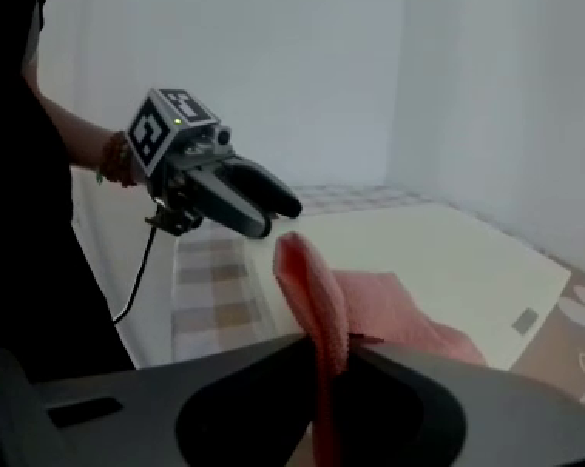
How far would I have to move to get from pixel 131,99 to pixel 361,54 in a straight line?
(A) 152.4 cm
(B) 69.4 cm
(B) 69.4 cm
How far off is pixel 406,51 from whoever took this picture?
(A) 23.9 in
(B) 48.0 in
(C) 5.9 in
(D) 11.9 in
(A) 23.9 in
